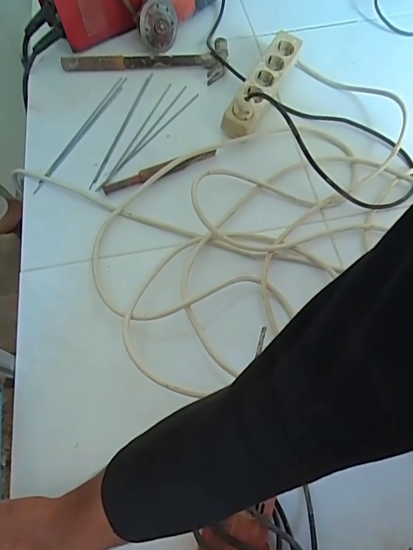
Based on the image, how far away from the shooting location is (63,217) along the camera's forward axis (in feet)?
2.006

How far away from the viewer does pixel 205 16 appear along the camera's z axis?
0.859 meters

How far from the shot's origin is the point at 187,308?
47.4 centimetres

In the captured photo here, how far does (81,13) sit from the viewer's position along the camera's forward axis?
761 mm

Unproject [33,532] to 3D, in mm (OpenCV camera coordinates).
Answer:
(-153, 228, 319)

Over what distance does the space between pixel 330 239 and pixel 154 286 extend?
29.1 cm

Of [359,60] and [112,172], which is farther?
[359,60]

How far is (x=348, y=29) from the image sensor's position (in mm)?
833

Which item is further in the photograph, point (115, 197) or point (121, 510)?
point (115, 197)

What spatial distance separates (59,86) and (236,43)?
15.80 inches

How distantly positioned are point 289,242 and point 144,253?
23.3cm

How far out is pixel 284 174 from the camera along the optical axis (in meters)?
0.637

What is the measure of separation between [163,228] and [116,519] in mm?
424

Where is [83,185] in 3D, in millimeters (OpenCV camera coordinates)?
(-221, -162, 650)

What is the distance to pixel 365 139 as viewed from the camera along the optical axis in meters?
0.668

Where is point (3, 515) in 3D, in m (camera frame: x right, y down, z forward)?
(-0.193, 0.229, 0.344)

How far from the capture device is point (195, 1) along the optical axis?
80.8cm

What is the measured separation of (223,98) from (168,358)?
541mm

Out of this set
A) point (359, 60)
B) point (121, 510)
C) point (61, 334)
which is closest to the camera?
point (121, 510)

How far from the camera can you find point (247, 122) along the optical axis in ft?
2.075

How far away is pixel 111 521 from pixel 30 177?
1.916ft

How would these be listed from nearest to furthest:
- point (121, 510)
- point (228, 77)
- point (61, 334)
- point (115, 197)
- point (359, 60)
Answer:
point (121, 510) → point (61, 334) → point (115, 197) → point (228, 77) → point (359, 60)

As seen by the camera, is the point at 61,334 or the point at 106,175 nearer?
the point at 61,334
